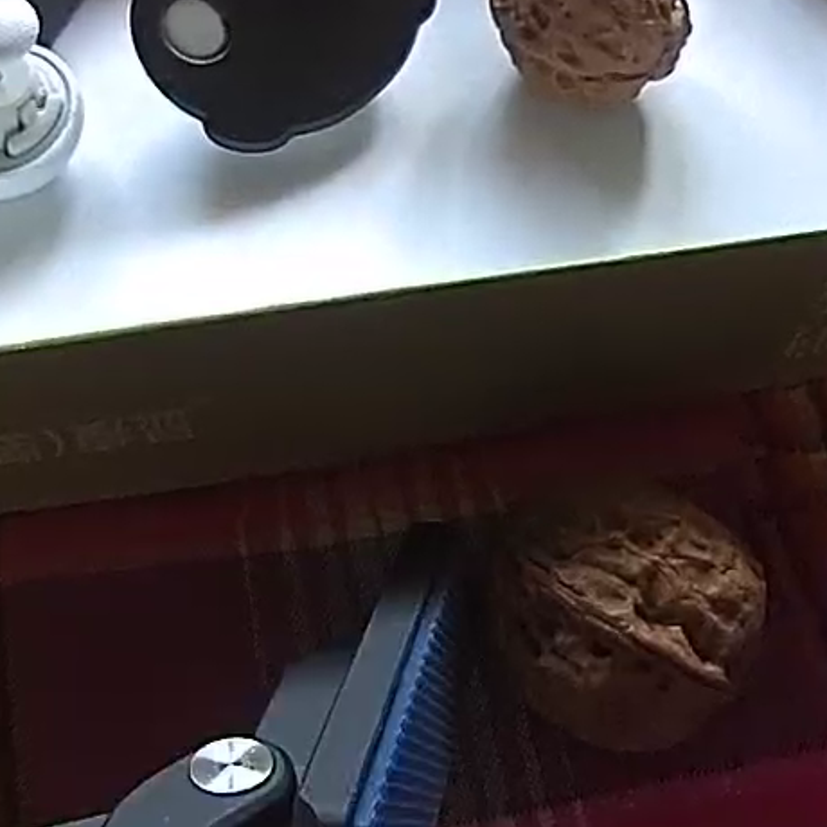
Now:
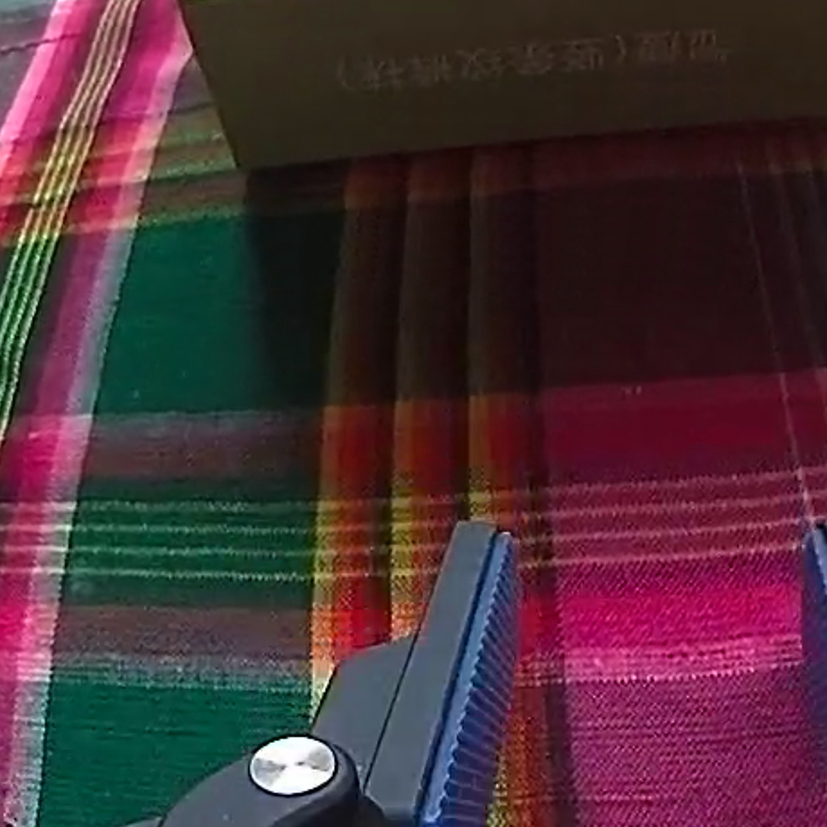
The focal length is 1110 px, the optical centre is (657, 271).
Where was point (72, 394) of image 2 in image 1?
out of view
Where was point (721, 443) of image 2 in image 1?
out of view
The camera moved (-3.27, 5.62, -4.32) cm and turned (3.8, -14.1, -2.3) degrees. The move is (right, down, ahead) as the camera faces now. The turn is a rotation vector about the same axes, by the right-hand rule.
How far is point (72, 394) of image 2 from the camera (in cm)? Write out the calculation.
Match in image 1: out of view, so can't triangulate
Estimated depth: about 14.8 cm
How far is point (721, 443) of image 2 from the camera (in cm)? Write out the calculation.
Match in image 1: out of view, so can't triangulate
Estimated depth: about 14.3 cm
